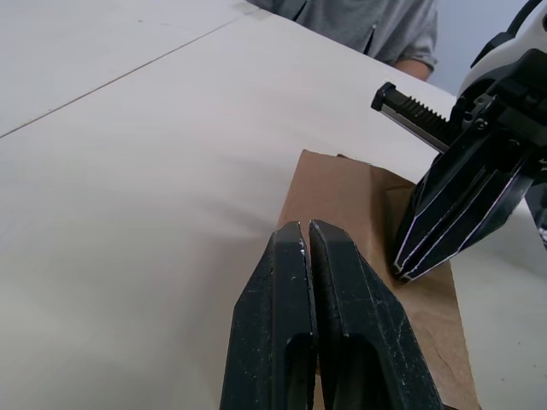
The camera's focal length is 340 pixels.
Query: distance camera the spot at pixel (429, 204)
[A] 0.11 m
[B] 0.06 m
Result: A
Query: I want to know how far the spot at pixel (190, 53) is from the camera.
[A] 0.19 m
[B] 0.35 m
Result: B
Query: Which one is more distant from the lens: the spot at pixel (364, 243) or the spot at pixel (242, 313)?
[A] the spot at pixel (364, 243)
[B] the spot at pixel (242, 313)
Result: A
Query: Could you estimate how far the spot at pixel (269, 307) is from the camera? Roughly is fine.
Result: 0.06 m
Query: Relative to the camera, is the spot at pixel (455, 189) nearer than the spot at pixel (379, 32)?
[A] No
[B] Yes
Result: B
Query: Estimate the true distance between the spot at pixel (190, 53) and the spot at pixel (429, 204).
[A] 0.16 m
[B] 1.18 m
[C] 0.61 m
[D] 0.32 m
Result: D
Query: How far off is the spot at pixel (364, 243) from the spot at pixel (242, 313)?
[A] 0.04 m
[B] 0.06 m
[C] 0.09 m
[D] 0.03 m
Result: B
